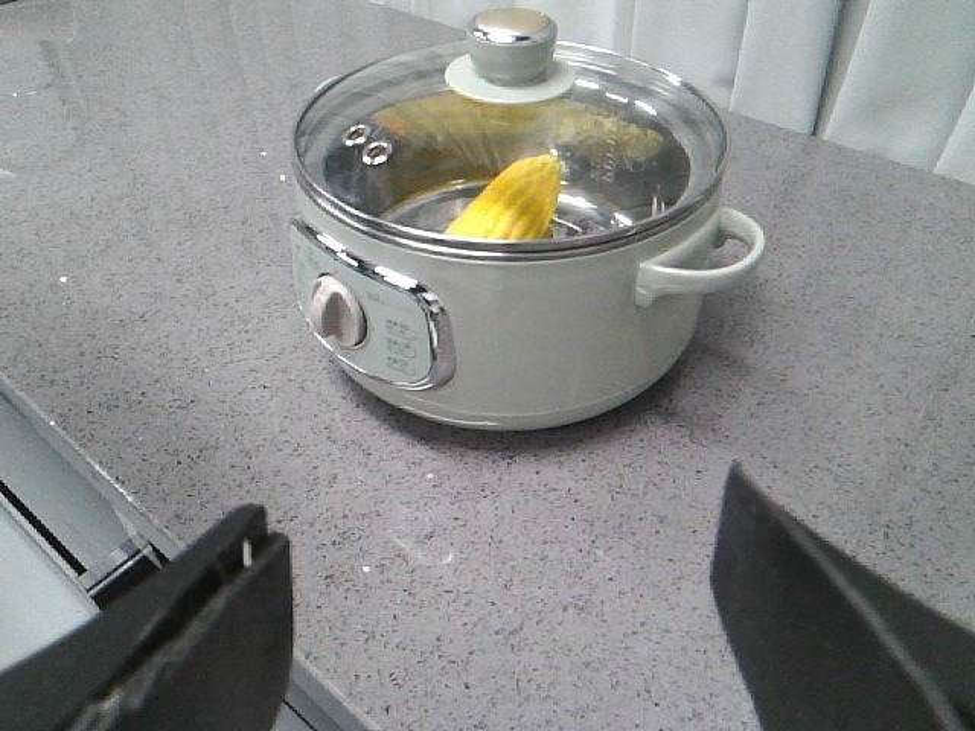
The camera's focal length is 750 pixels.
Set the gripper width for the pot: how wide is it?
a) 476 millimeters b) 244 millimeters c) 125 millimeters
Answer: b
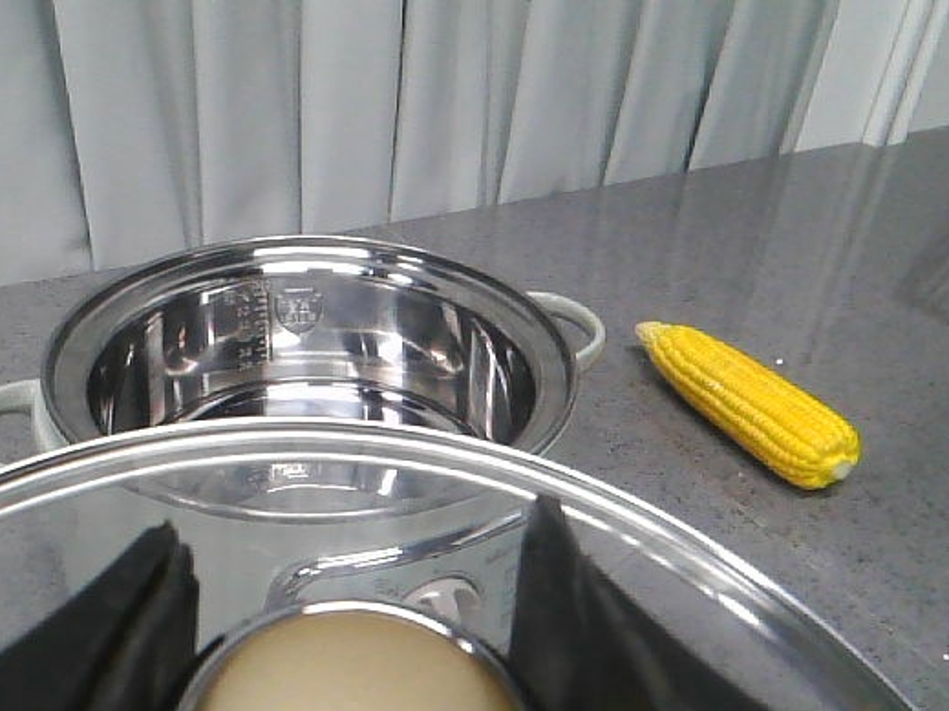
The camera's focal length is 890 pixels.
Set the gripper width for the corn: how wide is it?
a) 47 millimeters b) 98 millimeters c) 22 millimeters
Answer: a
